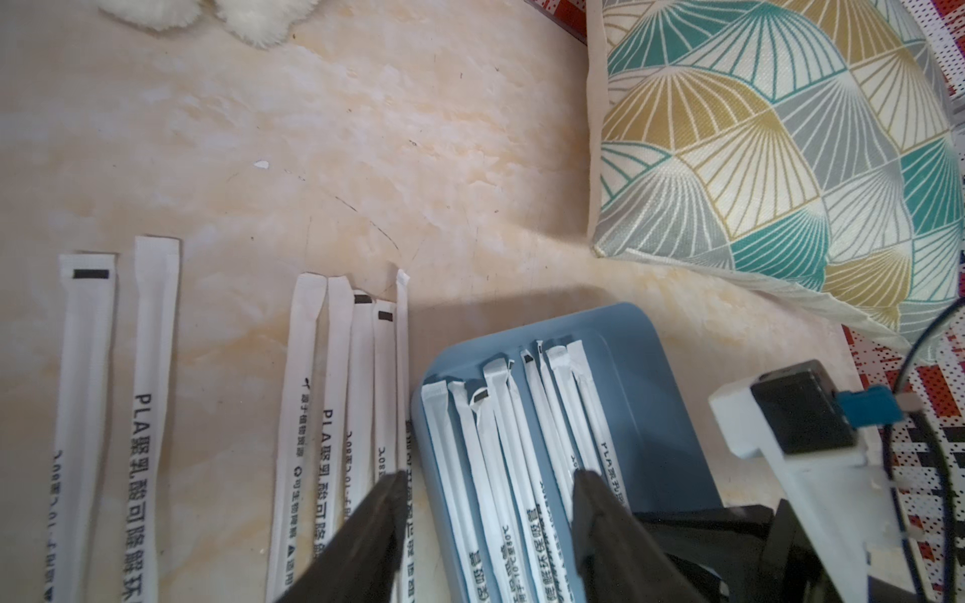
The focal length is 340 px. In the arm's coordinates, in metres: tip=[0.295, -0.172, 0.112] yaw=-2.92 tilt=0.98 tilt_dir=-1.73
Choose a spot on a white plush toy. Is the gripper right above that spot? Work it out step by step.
White plush toy: at (259, 21)
Where the gripper would land: (395, 475)
Error right in the picture ≈ -0.110 m
Error up in the picture ≈ 0.234 m
Picture right, in the arm's axes = (cos(yaw), sin(yaw)) = (cos(-2.92), sin(-2.92)) = (-0.976, -0.220)
Picture up, in the arm's axes = (-sin(yaw), cos(yaw)) = (0.220, -0.976)
Move = error right * picture right + error up * picture up = -0.110 * (-0.976, -0.220) + 0.234 * (0.220, -0.976) = (0.159, -0.204) m
New position = tip + move = (0.295, -0.172) + (0.159, -0.204) = (0.454, -0.376) m
Length of the move = sqrt(0.159^2 + (-0.204)^2) = 0.259 m
Lined up (within 0.02 m)? 0.259 >= 0.02, so no
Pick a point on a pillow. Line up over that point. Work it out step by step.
Pillow: at (775, 160)
Where the gripper would land: (395, 475)
Error right in the picture ≈ 0.186 m
Error up in the picture ≈ 0.167 m
Picture right, in the arm's axes = (cos(yaw), sin(yaw)) = (cos(-2.92), sin(-2.92)) = (-0.976, -0.220)
Picture up, in the arm's axes = (-sin(yaw), cos(yaw)) = (0.220, -0.976)
Move = error right * picture right + error up * picture up = 0.186 * (-0.976, -0.220) + 0.167 * (0.220, -0.976) = (-0.145, -0.204) m
New position = tip + move = (0.295, -0.172) + (-0.145, -0.204) = (0.150, -0.376) m
Length of the move = sqrt((-0.145)^2 + (-0.204)^2) = 0.250 m
Lined up to begin with (within 0.02 m)? 0.250 >= 0.02, so no
